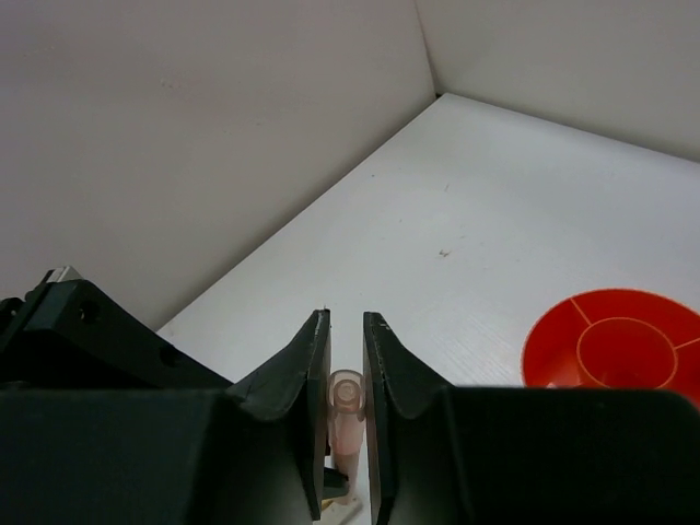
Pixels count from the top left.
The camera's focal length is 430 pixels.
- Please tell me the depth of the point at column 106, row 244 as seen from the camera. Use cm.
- about 63.0cm
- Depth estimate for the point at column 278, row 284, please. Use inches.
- about 26.9in
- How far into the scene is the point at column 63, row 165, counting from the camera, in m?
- about 0.549m
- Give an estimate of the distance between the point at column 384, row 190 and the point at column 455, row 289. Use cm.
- about 24.6cm
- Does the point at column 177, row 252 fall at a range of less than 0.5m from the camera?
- nope
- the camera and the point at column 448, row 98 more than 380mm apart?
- yep
